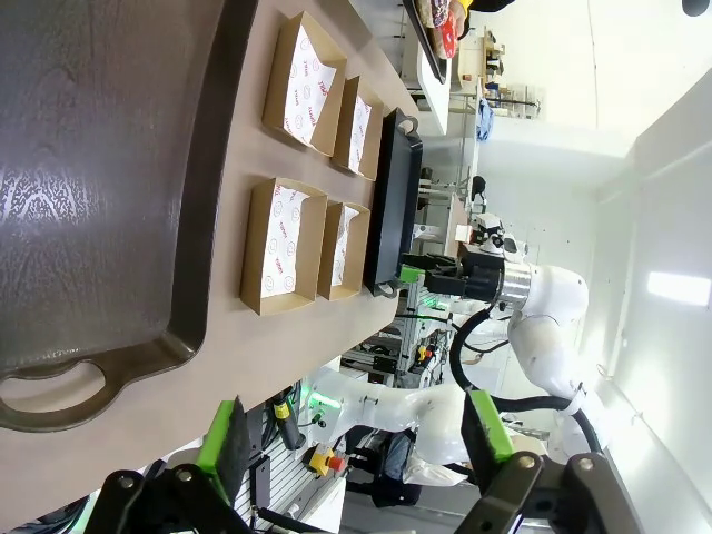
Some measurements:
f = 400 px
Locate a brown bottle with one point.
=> Not visible.
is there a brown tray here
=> Yep.
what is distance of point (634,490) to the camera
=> 2228 mm.
